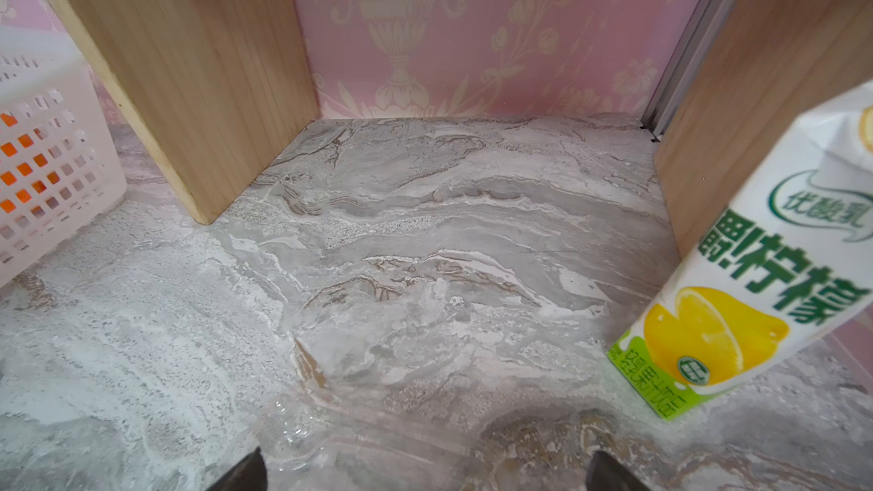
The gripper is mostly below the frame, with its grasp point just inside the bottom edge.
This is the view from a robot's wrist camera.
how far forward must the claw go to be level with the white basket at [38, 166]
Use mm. 168 mm
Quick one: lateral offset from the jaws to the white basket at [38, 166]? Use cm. 26.4 cm to the left
